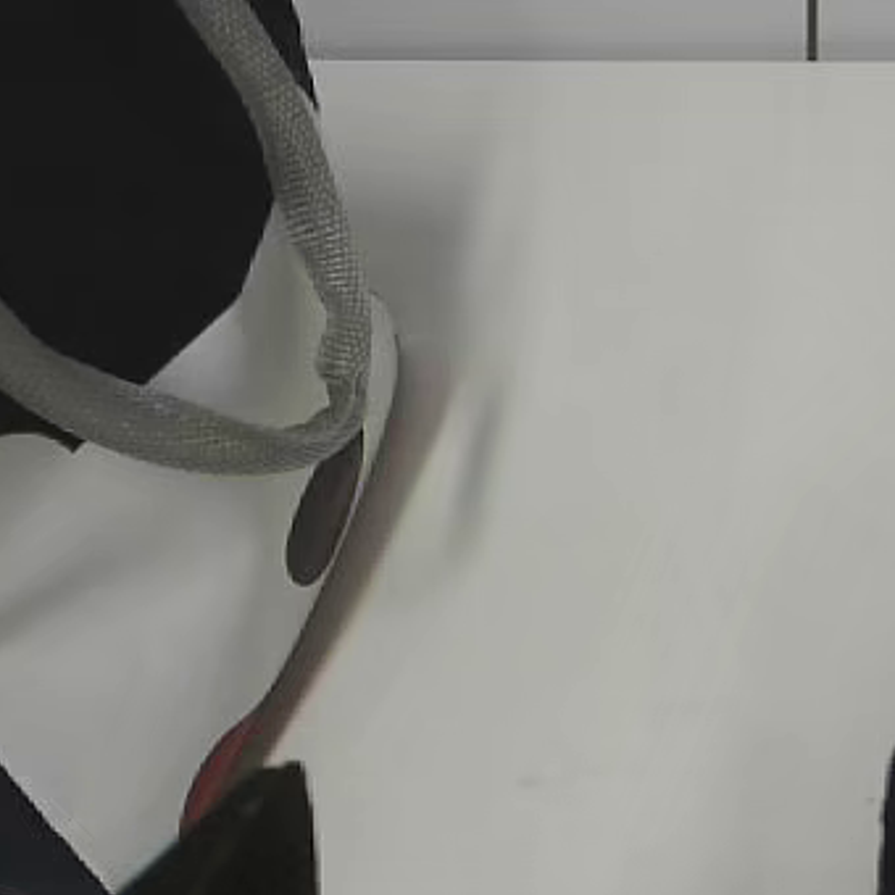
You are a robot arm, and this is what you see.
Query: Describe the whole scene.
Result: A smooth, pale surface fills most of the view, with a lighter grey strip split by a dark line along the top. On the left, a grey braided cable bends around in front of a black shape, next to a slim curved object with a dark oval patch and a reddish lower end. Dark shapes also show at the bottom left and at the right edge.
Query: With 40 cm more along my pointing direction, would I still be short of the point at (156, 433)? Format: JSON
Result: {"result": false}
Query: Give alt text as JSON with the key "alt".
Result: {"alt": "Close view of a grey braided cable and a slim curved object with a reddish end against a pale, smooth surface"}
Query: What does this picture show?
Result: A grey braided cable loops in front of a plain pale surface, beside a slim curved object with a dark oval patch and a reddish end.
